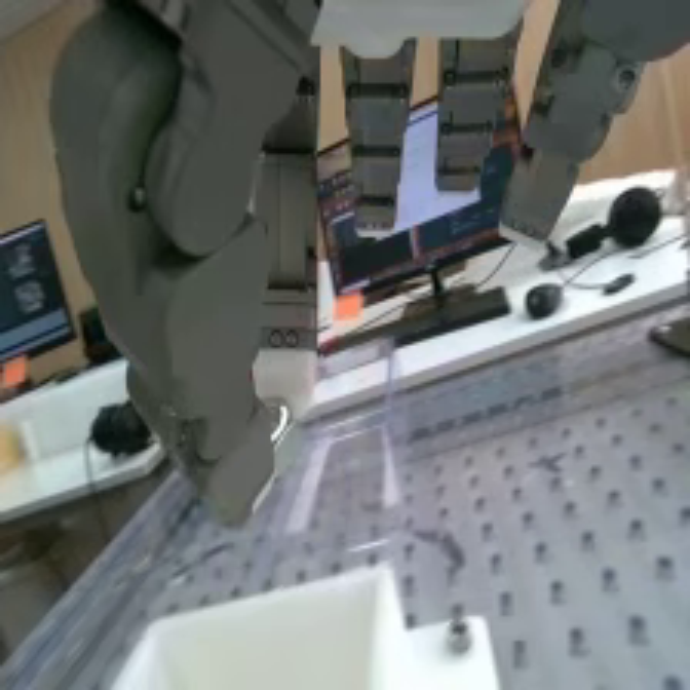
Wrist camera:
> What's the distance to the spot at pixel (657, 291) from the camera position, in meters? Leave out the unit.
0.674
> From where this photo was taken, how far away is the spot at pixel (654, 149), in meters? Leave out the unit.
2.303
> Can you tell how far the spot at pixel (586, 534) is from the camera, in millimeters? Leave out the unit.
227
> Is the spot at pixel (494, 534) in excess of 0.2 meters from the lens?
Yep
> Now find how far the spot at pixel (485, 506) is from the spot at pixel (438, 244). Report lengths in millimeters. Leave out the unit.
863
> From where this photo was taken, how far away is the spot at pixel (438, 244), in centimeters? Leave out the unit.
108.4
